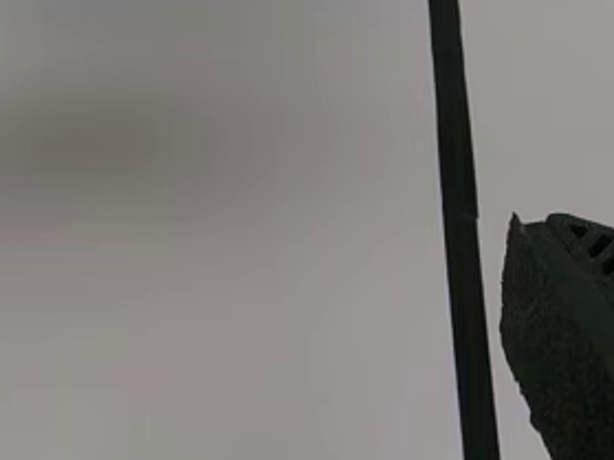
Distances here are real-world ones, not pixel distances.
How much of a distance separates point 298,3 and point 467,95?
0.385 ft

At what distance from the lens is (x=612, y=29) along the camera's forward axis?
52.7cm

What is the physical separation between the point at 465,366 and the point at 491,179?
107 millimetres

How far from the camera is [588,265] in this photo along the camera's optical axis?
102 mm

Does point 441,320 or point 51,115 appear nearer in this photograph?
point 441,320

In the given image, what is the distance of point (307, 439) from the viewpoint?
426 mm

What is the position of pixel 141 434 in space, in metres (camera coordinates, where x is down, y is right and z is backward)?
(0.099, -0.081, -0.423)

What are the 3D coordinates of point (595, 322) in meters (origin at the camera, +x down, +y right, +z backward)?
(0.010, 0.030, -0.092)

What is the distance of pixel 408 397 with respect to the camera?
1.434 feet

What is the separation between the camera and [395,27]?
0.521 meters

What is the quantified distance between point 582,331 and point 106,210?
0.399 metres

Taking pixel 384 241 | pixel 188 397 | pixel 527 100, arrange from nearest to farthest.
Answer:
pixel 188 397, pixel 384 241, pixel 527 100

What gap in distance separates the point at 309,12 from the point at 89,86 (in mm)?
140

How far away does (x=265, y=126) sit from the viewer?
491mm

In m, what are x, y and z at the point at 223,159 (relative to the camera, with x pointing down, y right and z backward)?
(-0.040, -0.047, -0.482)

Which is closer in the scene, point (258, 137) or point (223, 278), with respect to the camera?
point (223, 278)

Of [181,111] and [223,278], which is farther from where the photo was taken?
[181,111]

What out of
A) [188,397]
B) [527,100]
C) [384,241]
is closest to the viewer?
[188,397]

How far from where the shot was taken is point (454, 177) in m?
0.484

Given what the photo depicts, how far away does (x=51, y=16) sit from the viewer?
1.680 ft

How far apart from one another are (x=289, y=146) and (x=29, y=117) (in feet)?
0.490

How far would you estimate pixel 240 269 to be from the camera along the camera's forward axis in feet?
1.502

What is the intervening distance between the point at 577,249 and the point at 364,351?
34.5 cm
